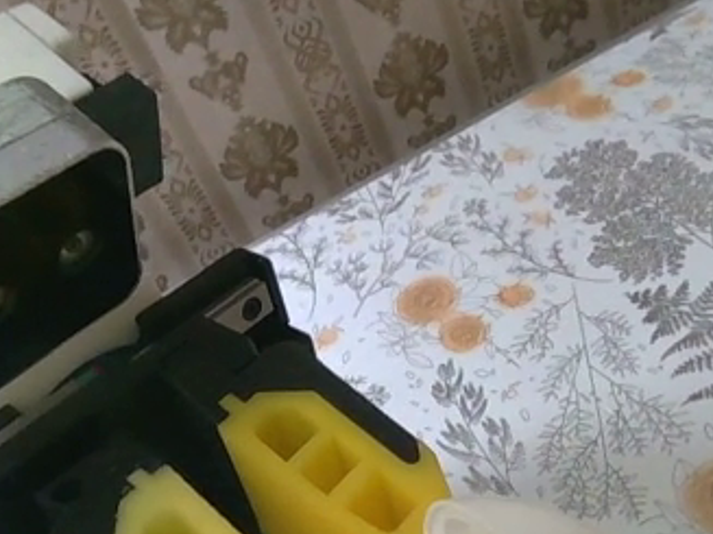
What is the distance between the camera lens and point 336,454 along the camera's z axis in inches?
6.38

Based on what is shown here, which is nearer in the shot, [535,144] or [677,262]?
[677,262]

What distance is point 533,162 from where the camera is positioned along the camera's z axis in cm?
59.8

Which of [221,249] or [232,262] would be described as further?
[221,249]

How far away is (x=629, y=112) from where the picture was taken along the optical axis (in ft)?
1.978

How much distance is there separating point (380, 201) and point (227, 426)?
1.541 feet

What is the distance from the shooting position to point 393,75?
0.706 metres

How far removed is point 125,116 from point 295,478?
0.072 metres

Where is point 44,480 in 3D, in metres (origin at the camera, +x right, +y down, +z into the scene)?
(-0.061, 0.041, 0.162)

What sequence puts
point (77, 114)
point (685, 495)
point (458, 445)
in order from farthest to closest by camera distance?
point (458, 445), point (685, 495), point (77, 114)

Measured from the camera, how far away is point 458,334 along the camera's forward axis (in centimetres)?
50.1

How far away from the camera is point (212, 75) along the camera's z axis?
0.648 m

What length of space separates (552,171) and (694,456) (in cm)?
24.4

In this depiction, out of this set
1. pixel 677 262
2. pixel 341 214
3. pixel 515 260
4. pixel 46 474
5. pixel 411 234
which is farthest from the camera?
pixel 341 214

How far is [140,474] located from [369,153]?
597mm

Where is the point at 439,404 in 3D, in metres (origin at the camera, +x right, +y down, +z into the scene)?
(0.046, 0.076, 0.468)

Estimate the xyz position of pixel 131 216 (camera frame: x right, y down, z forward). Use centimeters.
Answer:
(-3.9, -0.8, 14.6)

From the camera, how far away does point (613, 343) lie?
45.8 cm

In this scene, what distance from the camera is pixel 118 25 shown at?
604 mm

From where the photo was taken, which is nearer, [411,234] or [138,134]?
[138,134]

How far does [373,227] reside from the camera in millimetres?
605

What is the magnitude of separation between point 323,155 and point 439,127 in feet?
0.351

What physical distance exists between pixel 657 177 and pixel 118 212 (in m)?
0.463
